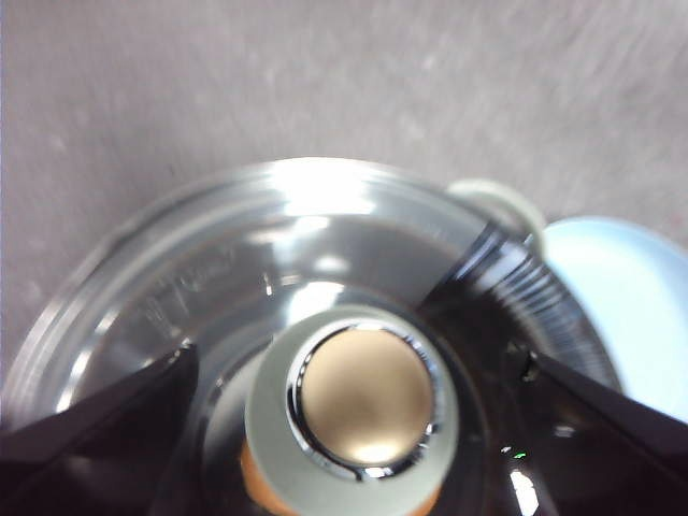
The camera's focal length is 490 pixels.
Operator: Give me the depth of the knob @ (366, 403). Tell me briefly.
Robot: 5.7 inches or so.
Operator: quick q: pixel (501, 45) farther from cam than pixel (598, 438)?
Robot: Yes.
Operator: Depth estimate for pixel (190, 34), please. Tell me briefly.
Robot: Roughly 17.9 inches.
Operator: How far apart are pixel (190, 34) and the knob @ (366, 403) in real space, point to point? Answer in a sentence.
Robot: My estimate is 16.8 inches.
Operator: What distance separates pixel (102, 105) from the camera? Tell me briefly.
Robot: 16.0 inches.
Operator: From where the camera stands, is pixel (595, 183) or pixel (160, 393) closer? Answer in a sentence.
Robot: It's pixel (160, 393).
